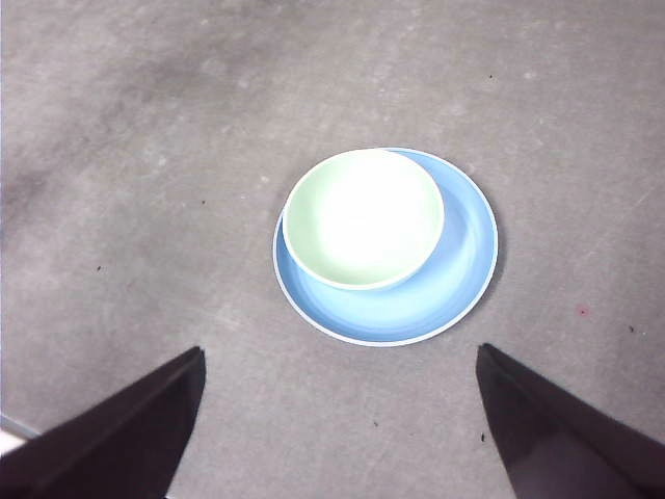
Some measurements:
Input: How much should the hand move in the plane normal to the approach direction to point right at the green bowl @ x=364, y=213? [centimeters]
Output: Right 2.3 cm and down 6.3 cm
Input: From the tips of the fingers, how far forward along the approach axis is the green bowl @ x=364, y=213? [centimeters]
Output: ~33.8 cm
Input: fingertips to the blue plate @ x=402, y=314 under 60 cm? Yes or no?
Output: Yes
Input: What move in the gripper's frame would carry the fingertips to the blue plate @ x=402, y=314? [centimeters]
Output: Right 5.3 cm, down 12.9 cm and forward 25.5 cm
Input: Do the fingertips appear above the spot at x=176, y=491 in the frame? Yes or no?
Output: Yes
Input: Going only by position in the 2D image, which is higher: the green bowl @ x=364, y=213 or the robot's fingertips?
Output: The green bowl @ x=364, y=213
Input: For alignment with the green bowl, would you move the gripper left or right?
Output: Right
